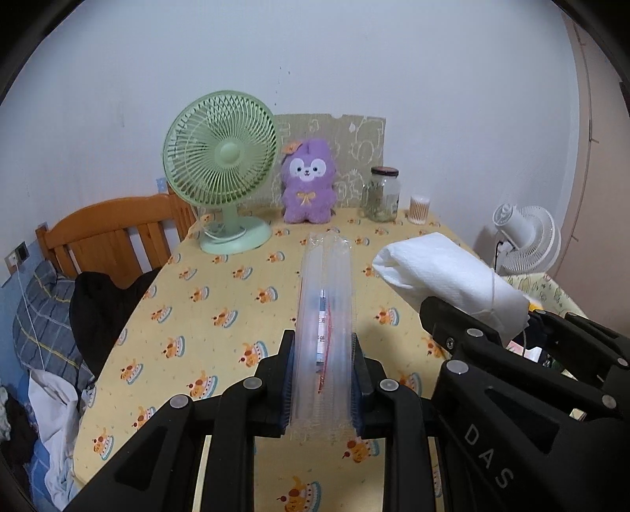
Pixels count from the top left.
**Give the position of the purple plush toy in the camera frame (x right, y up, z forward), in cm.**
(-2.0, 25.8, 55.6)

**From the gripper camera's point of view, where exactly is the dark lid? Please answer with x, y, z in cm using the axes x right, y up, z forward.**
(16.3, 25.5, 54.3)

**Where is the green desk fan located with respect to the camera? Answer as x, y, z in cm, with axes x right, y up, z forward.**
(-15.7, 20.6, 32.7)

